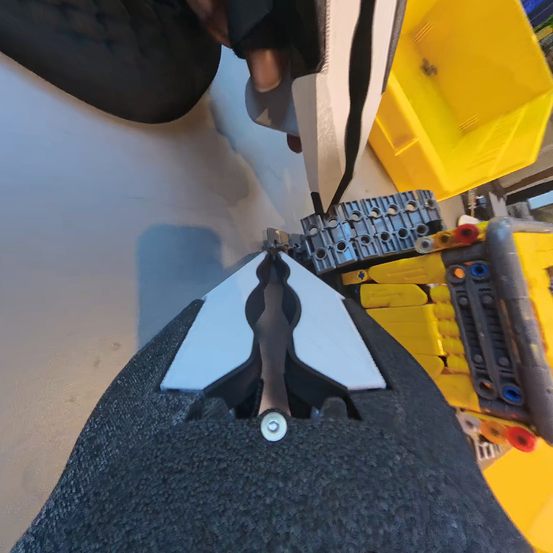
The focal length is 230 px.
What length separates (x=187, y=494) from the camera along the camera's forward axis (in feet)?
0.138

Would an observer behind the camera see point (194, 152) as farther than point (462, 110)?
No

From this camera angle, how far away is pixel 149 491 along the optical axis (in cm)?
4.2

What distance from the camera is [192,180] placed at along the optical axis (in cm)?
15.4

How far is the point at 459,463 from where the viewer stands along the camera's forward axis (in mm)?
49

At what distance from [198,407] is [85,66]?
0.173 meters

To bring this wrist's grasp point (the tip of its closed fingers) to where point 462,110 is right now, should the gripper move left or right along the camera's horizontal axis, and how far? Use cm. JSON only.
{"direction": "right", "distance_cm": 30.4}

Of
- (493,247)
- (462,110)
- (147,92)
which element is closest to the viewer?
(493,247)

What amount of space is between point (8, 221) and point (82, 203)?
0.097 feet

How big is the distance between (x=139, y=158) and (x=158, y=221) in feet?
0.134

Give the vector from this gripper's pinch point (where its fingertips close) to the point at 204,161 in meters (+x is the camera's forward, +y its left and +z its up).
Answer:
(0.008, 0.050, 0.065)

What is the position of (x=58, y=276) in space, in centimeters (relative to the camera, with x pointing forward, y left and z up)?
(11.3, 10.6, 0.0)

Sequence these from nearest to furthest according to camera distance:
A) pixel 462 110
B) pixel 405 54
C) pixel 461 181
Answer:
1. pixel 461 181
2. pixel 405 54
3. pixel 462 110

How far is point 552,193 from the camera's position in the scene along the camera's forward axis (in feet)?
8.322

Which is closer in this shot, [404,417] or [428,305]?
[404,417]

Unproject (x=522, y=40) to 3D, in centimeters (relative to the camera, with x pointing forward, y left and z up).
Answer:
(30.8, -32.7, 31.3)

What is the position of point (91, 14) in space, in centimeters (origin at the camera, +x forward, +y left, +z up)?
(12.3, 9.8, 13.9)

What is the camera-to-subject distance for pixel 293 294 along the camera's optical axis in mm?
100

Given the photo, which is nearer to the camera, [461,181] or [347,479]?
[347,479]

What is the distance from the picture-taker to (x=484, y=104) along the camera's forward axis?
36.2 cm

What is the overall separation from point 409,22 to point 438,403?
505 millimetres

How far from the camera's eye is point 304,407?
159 millimetres

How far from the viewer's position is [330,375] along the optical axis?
0.218 ft

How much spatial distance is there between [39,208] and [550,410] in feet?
0.744

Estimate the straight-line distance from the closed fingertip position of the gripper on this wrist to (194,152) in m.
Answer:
0.090

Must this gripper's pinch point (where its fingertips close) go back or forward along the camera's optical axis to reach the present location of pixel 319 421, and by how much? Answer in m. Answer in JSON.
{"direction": "back", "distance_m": 0.100}

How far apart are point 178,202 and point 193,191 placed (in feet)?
0.044
